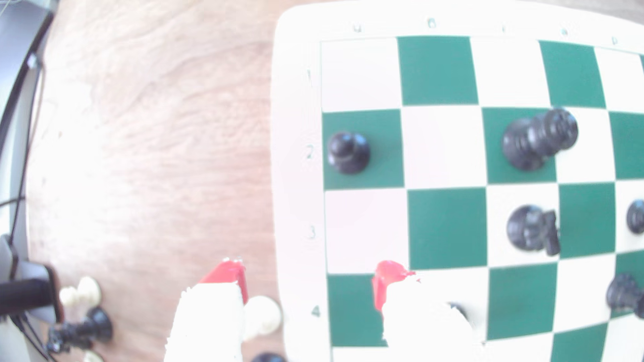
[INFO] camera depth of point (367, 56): 19.1 cm
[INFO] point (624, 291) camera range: 14.8 cm
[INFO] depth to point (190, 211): 20.2 cm
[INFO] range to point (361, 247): 18.7 cm
